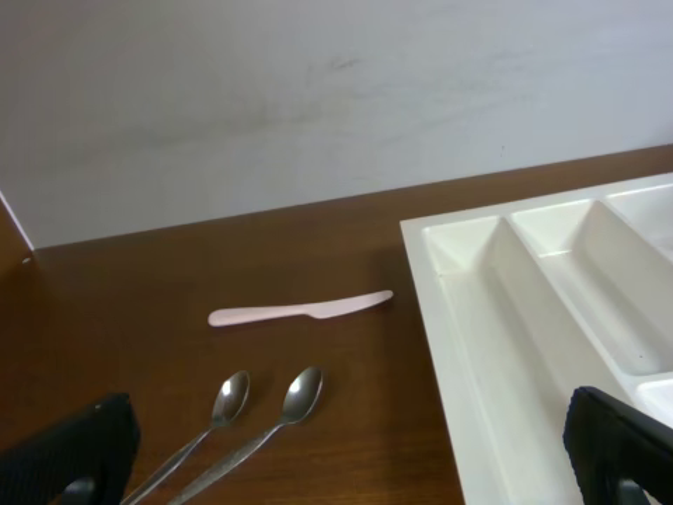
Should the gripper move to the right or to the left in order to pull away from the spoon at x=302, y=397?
right

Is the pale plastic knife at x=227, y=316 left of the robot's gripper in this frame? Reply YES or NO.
YES

